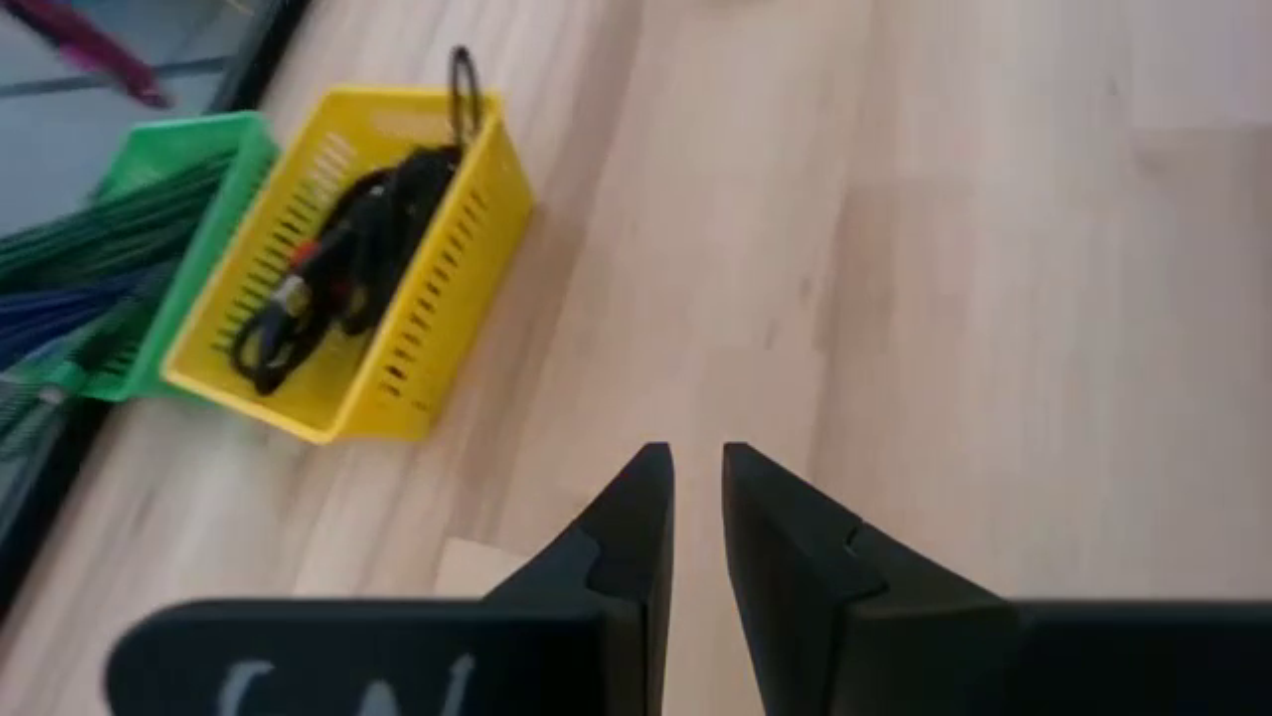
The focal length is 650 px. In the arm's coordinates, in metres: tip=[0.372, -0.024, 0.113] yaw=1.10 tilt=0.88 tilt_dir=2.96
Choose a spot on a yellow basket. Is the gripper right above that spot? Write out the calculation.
Yellow basket: at (364, 388)
Where the gripper would land: (792, 584)
Gap right in the picture ≈ -0.135 m
Gap up in the picture ≈ 0.064 m
Picture right, in the arm's axes = (cos(yaw), sin(yaw)) = (cos(1.10), sin(1.10)) = (0.454, 0.891)
Picture up, in the arm's axes = (-sin(yaw), cos(yaw)) = (-0.891, 0.454)
Move = gap right · picture right + gap up · picture up = -0.135 · (0.454, 0.891) + 0.064 · (-0.891, 0.454) = (-0.118, -0.091) m
Goal = tip + move = (0.372, -0.024) + (-0.118, -0.091) = (0.254, -0.115) m
Length of the move = √((-0.118)² + (-0.091)²) = 0.149 m
Lined up (within 0.02 m)? 0.149 ≥ 0.02, so no
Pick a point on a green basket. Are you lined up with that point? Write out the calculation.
Green basket: at (165, 146)
Where the gripper would land: (792, 584)
Gap right in the picture ≈ -0.316 m
Gap up in the picture ≈ 0.243 m
Picture right, in the arm's axes = (cos(yaw), sin(yaw)) = (cos(1.10), sin(1.10)) = (0.454, 0.891)
Picture up, in the arm's axes = (-sin(yaw), cos(yaw)) = (-0.891, 0.454)
Move = gap right · picture right + gap up · picture up = -0.316 · (0.454, 0.891) + 0.243 · (-0.891, 0.454) = (-0.360, -0.171) m
Goal = tip + move = (0.372, -0.024) + (-0.360, -0.171) = (0.012, -0.195) m
Length of the move = √((-0.360)² + (-0.171)²) = 0.399 m
Lined up (within 0.02 m)? 0.399 ≥ 0.02, so no
